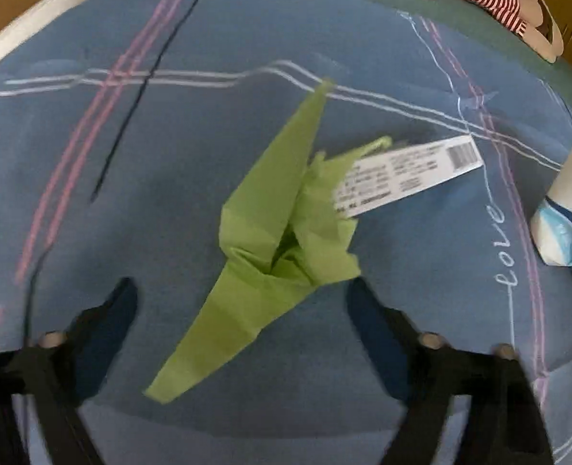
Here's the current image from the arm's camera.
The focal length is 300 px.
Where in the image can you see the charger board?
not found
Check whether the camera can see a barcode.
yes
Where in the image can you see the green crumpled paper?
(x=276, y=228)
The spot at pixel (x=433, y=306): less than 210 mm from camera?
yes
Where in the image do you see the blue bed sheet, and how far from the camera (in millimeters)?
(x=14, y=182), 131 mm
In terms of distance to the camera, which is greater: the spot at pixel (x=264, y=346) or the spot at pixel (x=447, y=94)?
the spot at pixel (x=447, y=94)
